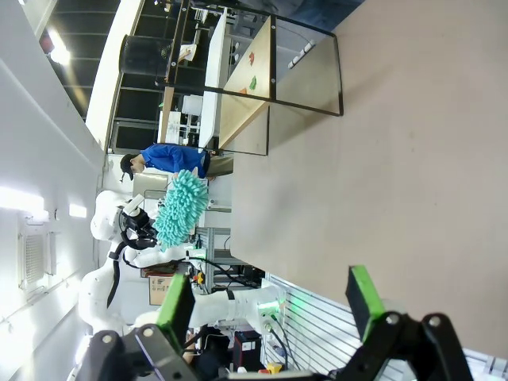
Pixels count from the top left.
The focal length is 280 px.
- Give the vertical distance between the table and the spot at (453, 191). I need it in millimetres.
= 0
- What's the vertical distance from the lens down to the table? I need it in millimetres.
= 334
